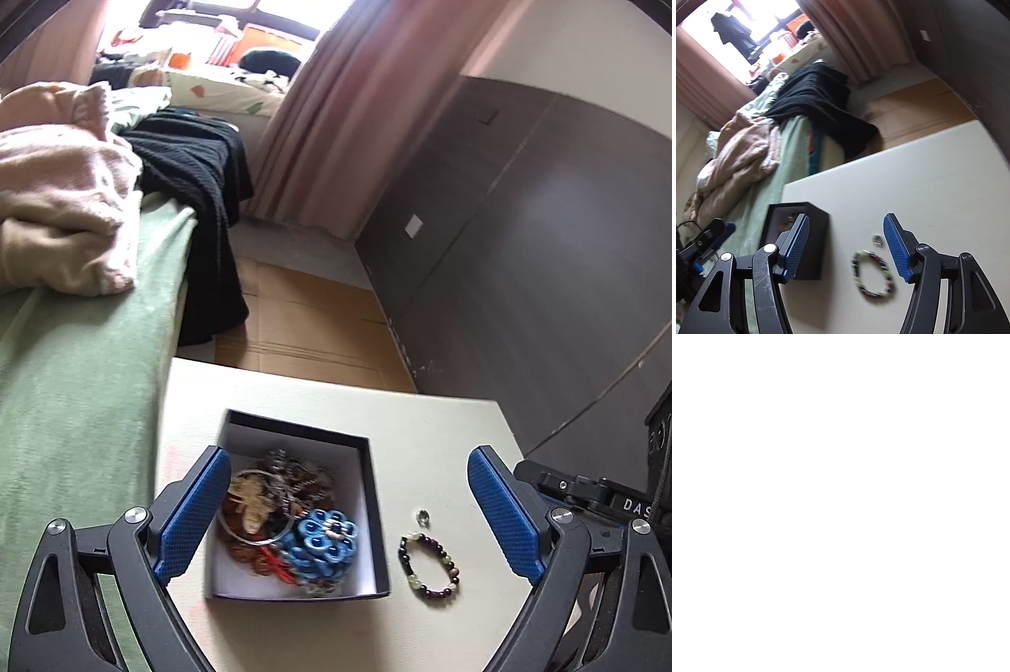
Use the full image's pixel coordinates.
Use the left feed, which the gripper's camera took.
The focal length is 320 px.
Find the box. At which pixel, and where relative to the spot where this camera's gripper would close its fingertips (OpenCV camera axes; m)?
(371, 517), offset (0.018, 0.071, 0.051)

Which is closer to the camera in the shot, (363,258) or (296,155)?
(296,155)

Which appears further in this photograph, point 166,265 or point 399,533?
point 166,265

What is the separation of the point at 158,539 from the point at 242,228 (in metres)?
1.49

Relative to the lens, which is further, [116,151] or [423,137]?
[423,137]

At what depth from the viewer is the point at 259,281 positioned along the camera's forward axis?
1.16 m

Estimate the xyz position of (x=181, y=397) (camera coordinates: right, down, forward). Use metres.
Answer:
(-0.127, 0.048, 0.234)

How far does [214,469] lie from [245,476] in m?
0.11

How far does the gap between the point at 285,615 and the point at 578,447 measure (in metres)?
0.71

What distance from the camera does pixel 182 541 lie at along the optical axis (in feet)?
0.22

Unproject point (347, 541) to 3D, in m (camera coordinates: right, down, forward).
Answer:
(0.006, 0.130, 0.172)

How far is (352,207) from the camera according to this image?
4.955ft

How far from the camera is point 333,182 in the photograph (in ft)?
4.65

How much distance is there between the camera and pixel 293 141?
1.19 meters

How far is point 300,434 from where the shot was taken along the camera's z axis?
0.671ft

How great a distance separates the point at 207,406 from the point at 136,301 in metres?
0.15

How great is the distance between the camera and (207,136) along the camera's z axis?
2.522ft

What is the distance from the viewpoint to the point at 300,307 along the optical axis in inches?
45.12
